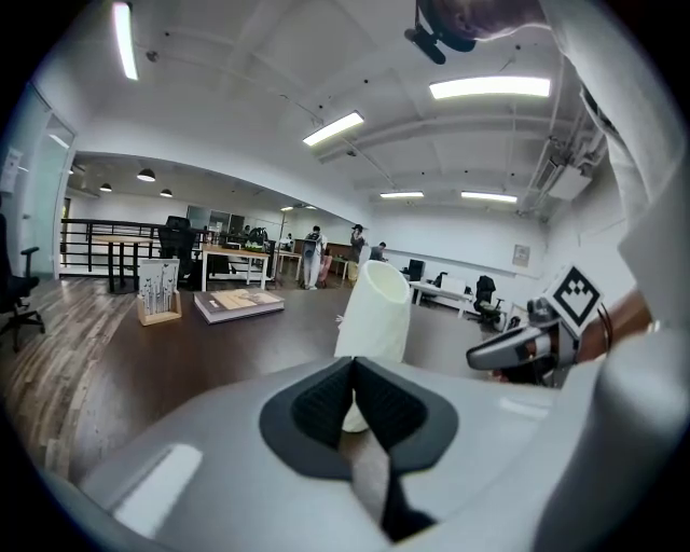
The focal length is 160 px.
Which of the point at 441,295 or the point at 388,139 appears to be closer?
the point at 441,295

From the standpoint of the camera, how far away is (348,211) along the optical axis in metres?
4.953

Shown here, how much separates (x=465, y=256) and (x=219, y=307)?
5.197 metres

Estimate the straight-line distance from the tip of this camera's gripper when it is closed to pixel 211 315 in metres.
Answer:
0.388

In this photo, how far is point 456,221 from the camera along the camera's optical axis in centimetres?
411.2

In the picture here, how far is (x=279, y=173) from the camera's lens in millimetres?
3118

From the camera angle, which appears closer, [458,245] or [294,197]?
[294,197]

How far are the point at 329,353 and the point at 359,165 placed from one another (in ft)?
15.334

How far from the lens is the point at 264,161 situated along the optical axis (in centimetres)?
279.8

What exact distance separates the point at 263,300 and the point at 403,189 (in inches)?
187.73

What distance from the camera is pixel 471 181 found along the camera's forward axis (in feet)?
9.279

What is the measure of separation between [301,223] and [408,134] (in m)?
4.413

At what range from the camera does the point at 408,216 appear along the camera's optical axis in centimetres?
495.3

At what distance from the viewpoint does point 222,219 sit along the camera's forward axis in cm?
503.6

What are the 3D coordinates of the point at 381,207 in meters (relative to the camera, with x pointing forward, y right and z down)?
(5.496, 1.144, -2.439)

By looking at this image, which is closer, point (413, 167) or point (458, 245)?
point (413, 167)

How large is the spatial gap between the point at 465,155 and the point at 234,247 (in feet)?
15.045

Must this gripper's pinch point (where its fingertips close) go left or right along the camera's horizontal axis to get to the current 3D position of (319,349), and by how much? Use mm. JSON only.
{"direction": "left", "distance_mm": 72}

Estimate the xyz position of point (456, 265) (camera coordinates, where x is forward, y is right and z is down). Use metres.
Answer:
(4.198, 3.102, -0.288)

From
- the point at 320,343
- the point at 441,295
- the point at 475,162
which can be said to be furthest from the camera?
the point at 475,162

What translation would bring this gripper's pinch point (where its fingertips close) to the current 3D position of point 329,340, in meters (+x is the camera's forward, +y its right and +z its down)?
(0.277, -0.057, 0.107)

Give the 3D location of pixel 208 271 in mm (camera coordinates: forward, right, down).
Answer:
(2293, -2419, -79)

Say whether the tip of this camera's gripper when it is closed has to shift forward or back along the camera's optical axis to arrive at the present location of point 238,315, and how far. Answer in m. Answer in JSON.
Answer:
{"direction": "forward", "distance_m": 0.259}

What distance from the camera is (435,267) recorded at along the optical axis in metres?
4.574

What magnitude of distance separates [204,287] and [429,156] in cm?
471.7

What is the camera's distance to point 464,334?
550 mm

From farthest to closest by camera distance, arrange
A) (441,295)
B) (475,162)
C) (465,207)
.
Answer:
1. (465,207)
2. (475,162)
3. (441,295)
